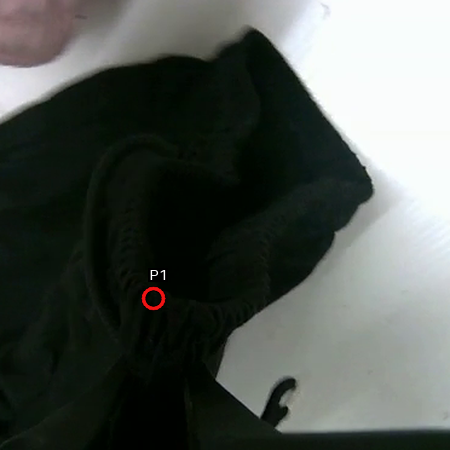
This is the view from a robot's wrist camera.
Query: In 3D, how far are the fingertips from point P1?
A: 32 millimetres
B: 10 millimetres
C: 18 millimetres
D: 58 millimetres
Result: A
